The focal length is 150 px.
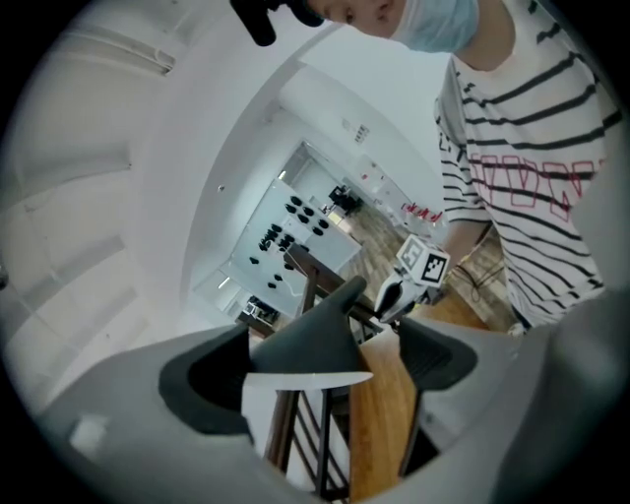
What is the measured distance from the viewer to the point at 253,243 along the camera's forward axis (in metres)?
3.668

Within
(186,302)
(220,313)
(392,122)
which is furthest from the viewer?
(220,313)

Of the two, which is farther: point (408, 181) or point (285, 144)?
point (285, 144)

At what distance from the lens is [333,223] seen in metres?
3.357

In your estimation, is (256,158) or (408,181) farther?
(256,158)

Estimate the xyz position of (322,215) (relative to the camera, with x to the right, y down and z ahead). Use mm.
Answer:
(28, -793, 3276)

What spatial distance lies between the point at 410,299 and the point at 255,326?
234.6 centimetres

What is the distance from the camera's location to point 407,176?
1390 millimetres

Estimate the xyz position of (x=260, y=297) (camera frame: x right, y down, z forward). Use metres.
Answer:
(-1.651, 1.293, 3.764)

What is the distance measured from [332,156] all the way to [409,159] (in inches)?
78.37

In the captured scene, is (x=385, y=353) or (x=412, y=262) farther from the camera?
(x=385, y=353)

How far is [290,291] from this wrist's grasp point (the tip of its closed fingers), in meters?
4.368

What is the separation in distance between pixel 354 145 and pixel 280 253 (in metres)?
2.923

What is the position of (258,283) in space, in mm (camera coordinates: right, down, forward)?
(-1799, 969, 4014)

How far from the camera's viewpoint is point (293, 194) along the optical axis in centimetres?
310.1

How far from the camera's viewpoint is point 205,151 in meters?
0.904

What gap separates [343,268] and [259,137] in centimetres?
367.7

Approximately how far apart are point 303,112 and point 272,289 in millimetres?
4262

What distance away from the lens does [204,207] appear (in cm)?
125.2

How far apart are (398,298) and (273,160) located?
340.8cm

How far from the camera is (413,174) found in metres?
1.219

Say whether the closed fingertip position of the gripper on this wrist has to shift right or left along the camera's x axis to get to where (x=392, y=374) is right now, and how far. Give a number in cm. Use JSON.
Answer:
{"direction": "right", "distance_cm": 27.9}

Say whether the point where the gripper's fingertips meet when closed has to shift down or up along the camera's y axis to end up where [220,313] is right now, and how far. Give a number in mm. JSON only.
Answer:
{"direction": "down", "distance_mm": 1327}

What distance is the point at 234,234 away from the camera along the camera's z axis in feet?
11.799

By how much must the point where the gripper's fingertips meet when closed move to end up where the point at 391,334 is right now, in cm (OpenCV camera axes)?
(32.6, 34.8, 50.6)

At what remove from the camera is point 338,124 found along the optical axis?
1.504 m

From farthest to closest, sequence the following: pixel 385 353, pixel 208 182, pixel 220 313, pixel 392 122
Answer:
pixel 220 313
pixel 208 182
pixel 392 122
pixel 385 353
